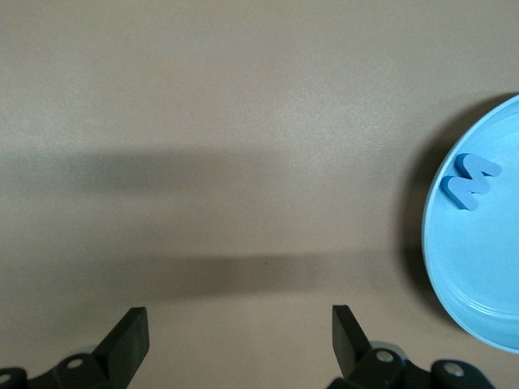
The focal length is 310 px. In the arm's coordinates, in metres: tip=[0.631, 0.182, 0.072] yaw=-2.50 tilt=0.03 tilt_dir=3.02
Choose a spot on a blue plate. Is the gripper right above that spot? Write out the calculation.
Blue plate: at (471, 216)
Where the gripper would land: (243, 261)
Gap right in the picture ≈ 0.174 m
Gap up in the picture ≈ 0.032 m
Picture right, in the arm's axes = (cos(yaw), sin(yaw)) = (cos(-2.50), sin(-2.50)) = (-0.801, -0.598)
Picture up, in the arm's axes = (-sin(yaw), cos(yaw)) = (0.598, -0.801)
Move = gap right × picture right + gap up × picture up = 0.174 × (-0.801, -0.598) + 0.032 × (0.598, -0.801) = (-0.120, -0.130) m
Goal = tip + move = (0.631, 0.182) + (-0.120, -0.130) = (0.511, 0.052) m
Distance to move = √((-0.120)² + (-0.130)²) = 0.177 m
Lined up (within 0.02 m)? 0.177 ≥ 0.02, so no
